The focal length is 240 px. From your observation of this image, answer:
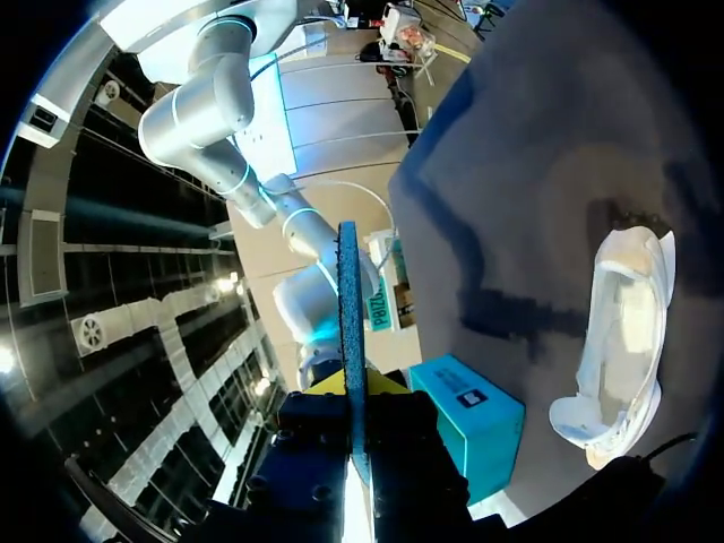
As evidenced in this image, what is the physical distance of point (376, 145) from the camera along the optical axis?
6.625 ft

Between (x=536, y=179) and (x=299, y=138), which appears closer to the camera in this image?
(x=536, y=179)

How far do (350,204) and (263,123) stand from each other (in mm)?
1038

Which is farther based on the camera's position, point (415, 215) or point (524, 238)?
point (415, 215)

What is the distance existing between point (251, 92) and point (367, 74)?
2.56 metres

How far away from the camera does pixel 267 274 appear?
2118mm

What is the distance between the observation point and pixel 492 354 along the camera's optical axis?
1.476 ft

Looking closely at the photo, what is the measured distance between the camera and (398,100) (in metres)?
2.00

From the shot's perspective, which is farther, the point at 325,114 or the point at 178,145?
the point at 325,114

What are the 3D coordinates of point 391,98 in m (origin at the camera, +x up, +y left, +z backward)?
(1.902, -0.339, -2.020)

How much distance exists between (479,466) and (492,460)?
0.04m

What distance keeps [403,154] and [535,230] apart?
2.14m

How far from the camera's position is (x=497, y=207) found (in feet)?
1.17

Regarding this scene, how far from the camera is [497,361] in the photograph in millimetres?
434

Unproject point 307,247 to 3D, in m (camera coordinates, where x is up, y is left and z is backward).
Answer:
(0.059, 0.103, -0.456)

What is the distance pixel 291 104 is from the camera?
1831 millimetres

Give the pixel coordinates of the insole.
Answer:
[350, 328]

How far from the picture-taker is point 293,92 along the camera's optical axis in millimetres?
1805
